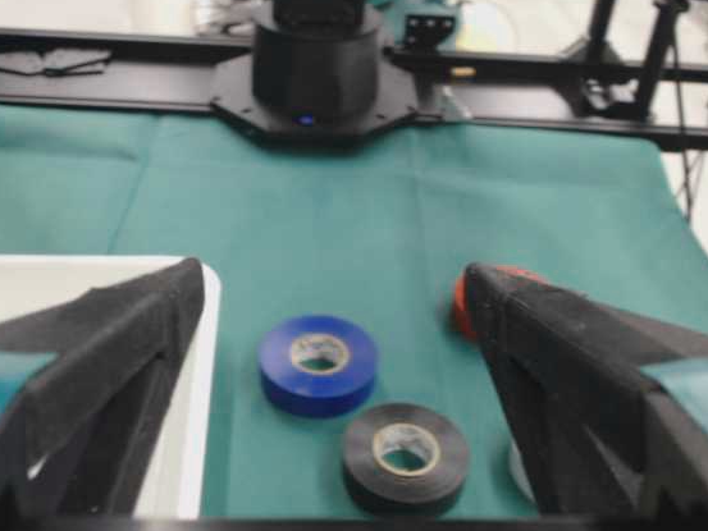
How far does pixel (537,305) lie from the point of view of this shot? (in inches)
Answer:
5.2
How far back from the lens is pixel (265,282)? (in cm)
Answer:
59.4
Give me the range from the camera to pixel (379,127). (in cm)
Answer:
77.6
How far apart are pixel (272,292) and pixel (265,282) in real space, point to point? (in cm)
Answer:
1.3
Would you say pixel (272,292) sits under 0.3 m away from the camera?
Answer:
No.
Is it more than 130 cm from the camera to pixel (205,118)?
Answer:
No.
